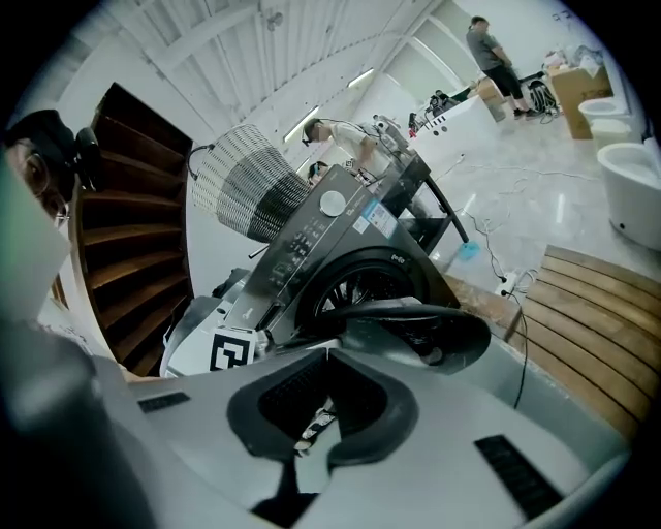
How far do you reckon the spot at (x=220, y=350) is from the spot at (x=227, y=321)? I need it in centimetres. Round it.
31 cm

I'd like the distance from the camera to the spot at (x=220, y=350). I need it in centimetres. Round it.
16 cm

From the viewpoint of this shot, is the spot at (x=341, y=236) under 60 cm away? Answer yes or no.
Yes

